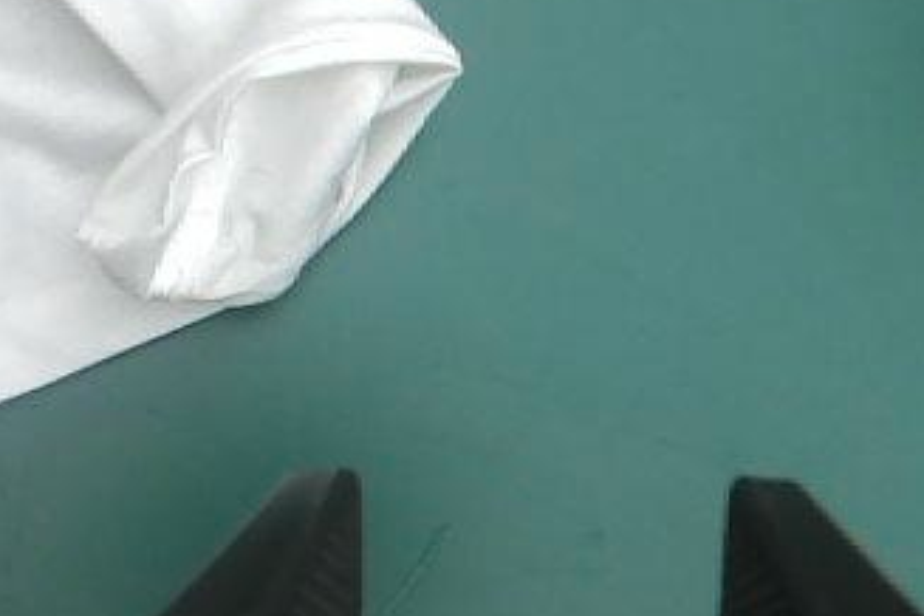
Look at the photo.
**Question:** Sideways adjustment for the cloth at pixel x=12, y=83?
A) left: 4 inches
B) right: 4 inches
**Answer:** A) left: 4 inches

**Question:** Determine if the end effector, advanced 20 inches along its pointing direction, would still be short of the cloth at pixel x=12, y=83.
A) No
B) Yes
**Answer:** A) No

